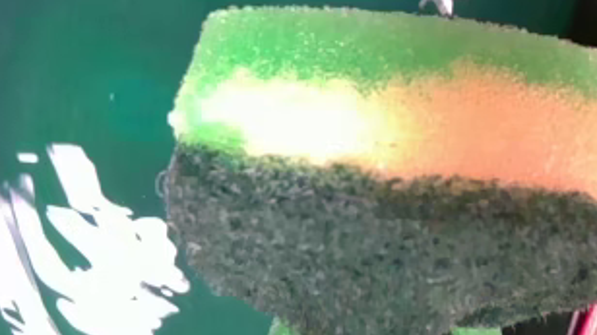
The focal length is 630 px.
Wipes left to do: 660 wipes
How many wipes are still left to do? 660 wipes
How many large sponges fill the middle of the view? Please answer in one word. One
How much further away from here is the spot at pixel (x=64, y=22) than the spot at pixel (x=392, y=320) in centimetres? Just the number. 10.2
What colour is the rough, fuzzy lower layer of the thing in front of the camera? The rough lower layer is dark grey.
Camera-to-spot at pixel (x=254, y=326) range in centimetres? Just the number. 20.8
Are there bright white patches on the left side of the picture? Yes, there are bright white patches on the left side.
